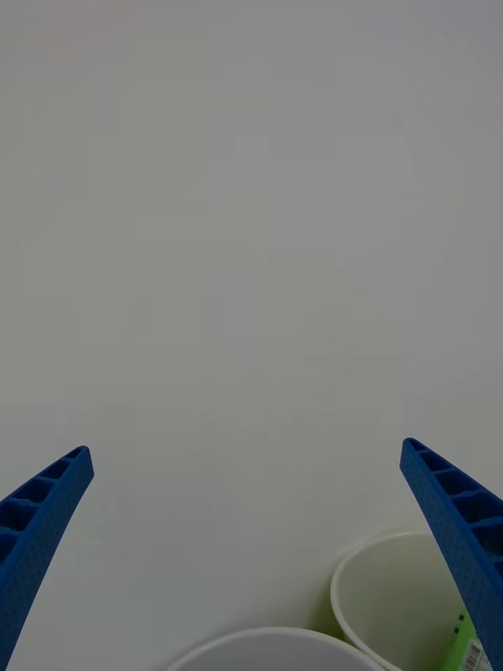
Guess how far the spot at <224, 96> is from the lens.
Answer:
35.0 centimeters
Guess how far the spot at <365, 619> is from the lens.
Answer:
39.7 centimeters
Guess how far the spot at <479, 275> is from the lens.
Answer:
53.6 centimeters
Guess how far the spot at <128, 377> is from the lens.
Answer:
31.0 centimeters
Guess how far the spot at <177, 614> is from the lens.
Answer:
32.5 centimeters
Guess how far the spot at <420, 199> is from the lens.
Answer:
48.0 centimeters
